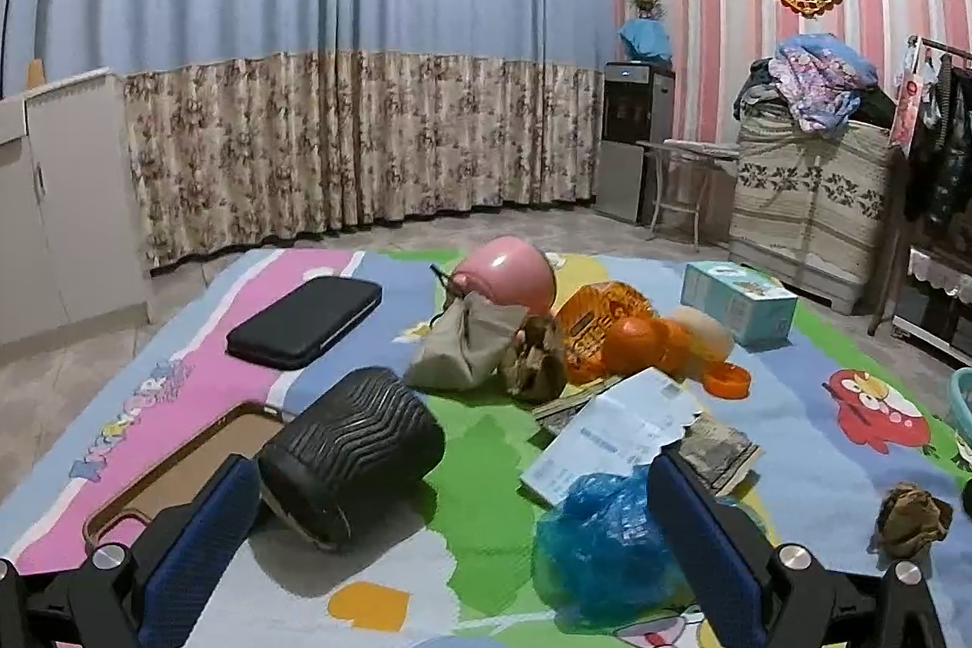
(1) If I'm looking through this camera, how far away is the black ribbed roll (metres)? Use a full sentence.
Solution: The photo places the black ribbed roll at a depth of 0.188 metres.
(2) Which is nearest the camera out of the scrunched blue plastic bag at 605,544 and the pink ball? Use a full sentence.
Solution: From the camera's viewpoint, the closer of the scrunched blue plastic bag at 605,544 and the pink ball is the scrunched blue plastic bag.
(3) What gripper opening do I need for the black ribbed roll (metres)? Use a full sentence.
Solution: The width across the black ribbed roll works out to 0.052 metres.
(4) How much distance separates the camera from the tan cloth bag at 466,344 (metres)? Use a full sentence.
Solution: The tan cloth bag at 466,344 is at a depth of 0.312 metres.
(5) Camera distance of the torn white paper (metres)? Use a full sentence.
Solution: The camera sees the torn white paper at a depth of 0.236 metres.
